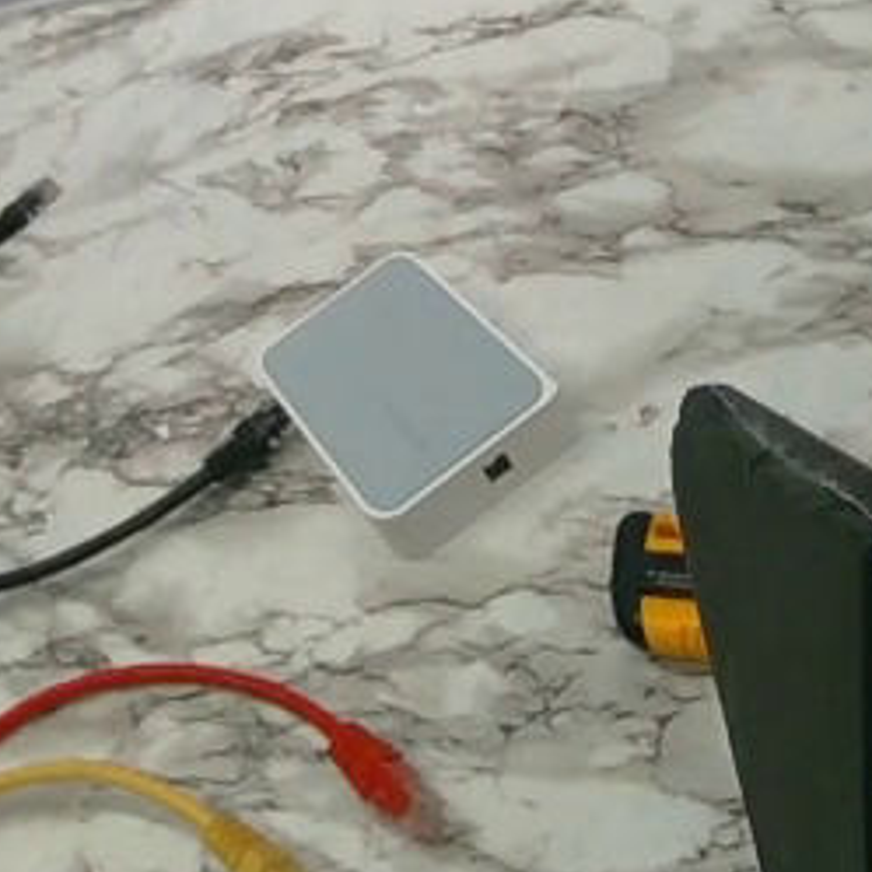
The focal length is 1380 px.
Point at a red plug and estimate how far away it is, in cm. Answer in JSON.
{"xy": [372, 768], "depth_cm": 35.9}
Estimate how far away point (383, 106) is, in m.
0.605
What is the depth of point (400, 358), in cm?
45.2
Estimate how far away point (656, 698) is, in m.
0.351
